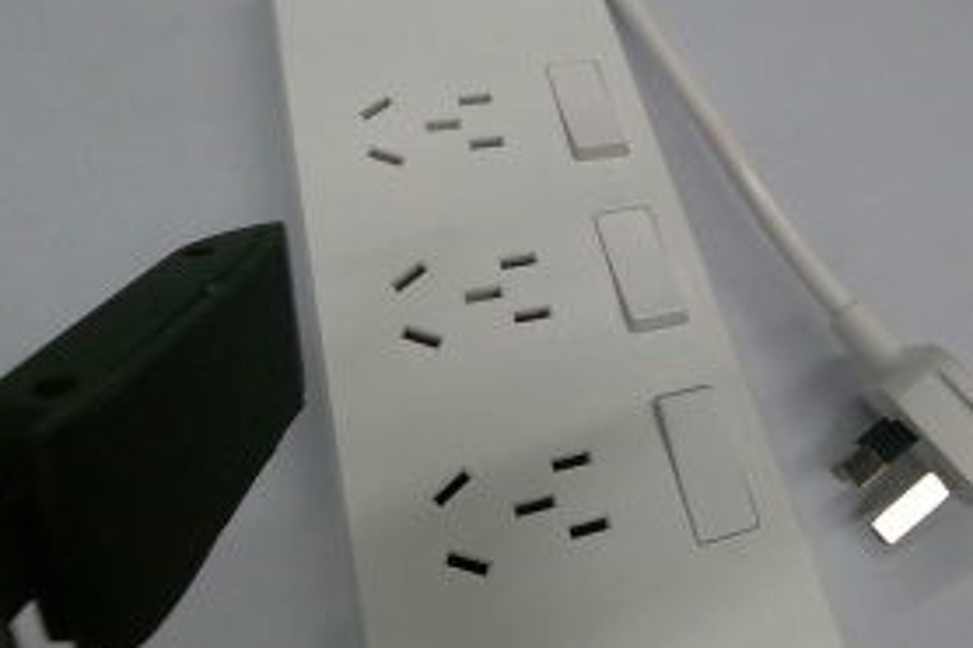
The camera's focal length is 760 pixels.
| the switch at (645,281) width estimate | 13 mm |
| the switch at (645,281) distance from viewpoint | 167 mm |
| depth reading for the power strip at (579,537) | 141 mm |
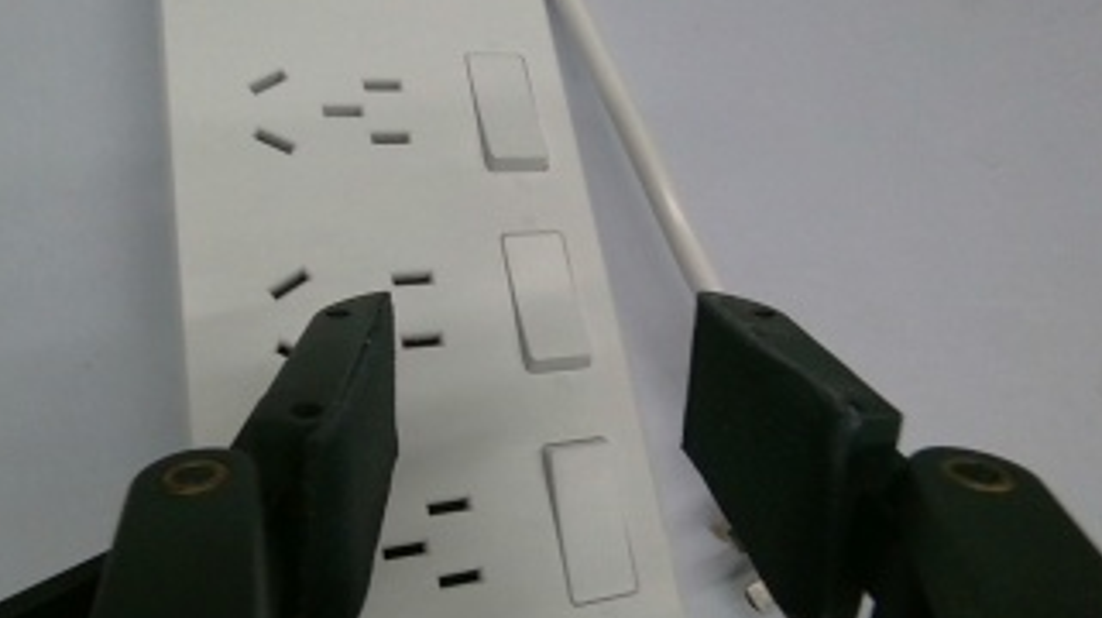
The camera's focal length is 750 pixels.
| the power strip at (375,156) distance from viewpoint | 151 mm |
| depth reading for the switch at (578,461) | 143 mm |
